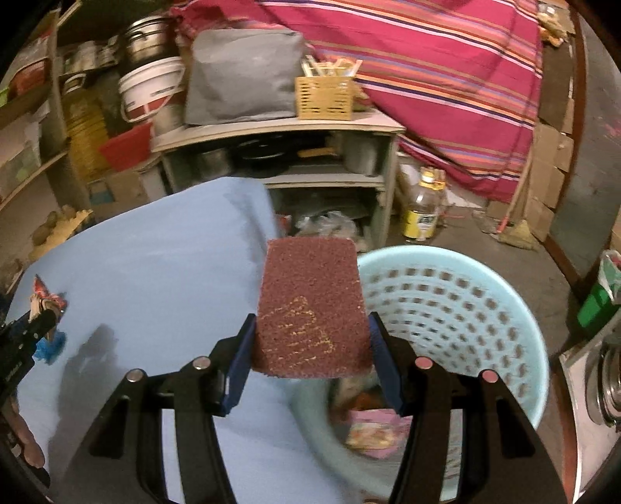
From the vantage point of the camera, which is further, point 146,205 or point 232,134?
point 232,134

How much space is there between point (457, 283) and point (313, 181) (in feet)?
1.88

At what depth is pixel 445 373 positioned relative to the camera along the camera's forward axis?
65 mm

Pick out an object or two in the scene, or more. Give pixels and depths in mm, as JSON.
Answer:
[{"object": "pale blue perforated basket", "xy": [458, 310], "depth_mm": 256}, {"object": "pink wrapper", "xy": [371, 427], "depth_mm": 227}]

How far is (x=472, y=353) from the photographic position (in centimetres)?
23.9

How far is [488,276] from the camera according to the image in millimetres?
212

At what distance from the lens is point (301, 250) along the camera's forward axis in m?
0.14

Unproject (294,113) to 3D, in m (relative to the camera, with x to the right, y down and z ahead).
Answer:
(-0.050, -0.419, 0.622)

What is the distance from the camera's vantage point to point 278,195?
947 mm

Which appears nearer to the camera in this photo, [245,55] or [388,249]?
[388,249]

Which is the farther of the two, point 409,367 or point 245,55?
point 245,55

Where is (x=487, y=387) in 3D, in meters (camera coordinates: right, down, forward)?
(0.059, 0.045, 0.054)

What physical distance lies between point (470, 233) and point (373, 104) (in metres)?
0.82

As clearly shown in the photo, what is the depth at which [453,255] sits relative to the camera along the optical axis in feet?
0.77

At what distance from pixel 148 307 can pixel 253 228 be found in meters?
0.18

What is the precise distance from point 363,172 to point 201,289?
63.3 cm

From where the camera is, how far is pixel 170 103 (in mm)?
672

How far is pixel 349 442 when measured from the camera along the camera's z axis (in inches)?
8.66
